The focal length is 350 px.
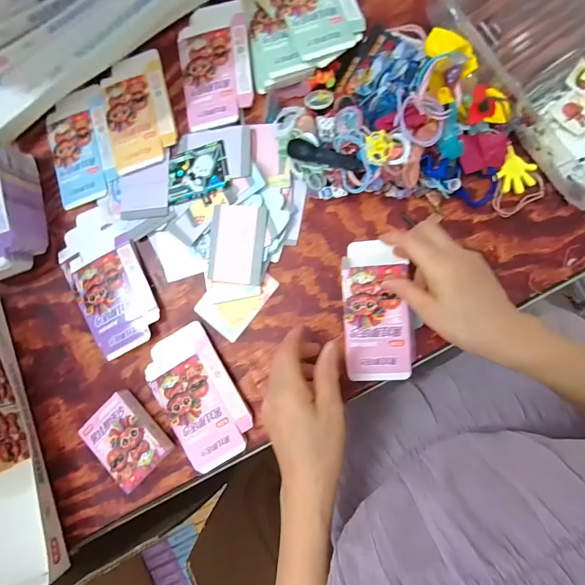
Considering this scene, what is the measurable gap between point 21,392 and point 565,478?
0.532m

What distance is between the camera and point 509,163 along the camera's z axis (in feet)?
1.192

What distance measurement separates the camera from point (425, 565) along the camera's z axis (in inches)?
7.54

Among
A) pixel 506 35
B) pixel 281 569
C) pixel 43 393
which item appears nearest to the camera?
pixel 281 569

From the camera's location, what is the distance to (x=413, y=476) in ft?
0.816

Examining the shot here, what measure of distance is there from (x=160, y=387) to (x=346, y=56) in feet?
1.423

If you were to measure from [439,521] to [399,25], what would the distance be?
1.530 feet

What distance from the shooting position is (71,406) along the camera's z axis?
43.9 centimetres

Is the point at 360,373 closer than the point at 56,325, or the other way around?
the point at 360,373

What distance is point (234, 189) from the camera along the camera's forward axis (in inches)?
15.98

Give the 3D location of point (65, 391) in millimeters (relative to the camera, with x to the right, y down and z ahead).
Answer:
(-278, 121, 438)

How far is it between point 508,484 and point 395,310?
0.611 feet

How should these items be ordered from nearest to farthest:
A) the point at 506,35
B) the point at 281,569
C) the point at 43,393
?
the point at 281,569 → the point at 506,35 → the point at 43,393

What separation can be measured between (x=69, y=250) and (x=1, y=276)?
7.5 centimetres

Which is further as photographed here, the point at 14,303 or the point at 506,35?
the point at 14,303

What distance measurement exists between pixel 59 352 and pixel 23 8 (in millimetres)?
380

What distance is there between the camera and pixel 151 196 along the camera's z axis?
42.7 cm

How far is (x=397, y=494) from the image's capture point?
245 mm

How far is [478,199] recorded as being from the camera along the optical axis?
380 millimetres

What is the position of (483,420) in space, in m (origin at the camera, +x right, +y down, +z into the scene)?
(0.181, 0.121, 0.332)

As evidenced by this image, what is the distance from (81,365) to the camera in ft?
1.438

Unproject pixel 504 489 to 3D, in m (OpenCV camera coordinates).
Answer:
(0.122, 0.113, 0.202)

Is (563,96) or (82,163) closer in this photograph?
(563,96)
